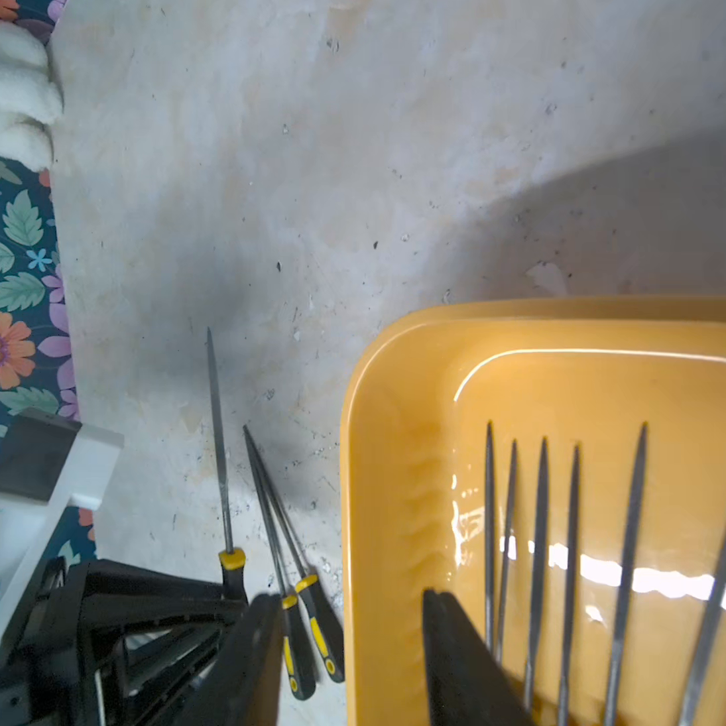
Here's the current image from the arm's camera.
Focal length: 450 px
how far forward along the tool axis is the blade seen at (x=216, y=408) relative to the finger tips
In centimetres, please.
about 25.2 centimetres
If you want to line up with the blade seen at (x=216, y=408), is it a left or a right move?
left
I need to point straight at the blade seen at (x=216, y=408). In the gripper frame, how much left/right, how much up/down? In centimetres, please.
10.3 centimetres left, then 10.8 centimetres down
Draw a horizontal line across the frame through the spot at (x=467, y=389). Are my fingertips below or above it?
below
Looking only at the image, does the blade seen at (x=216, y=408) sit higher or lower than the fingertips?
higher
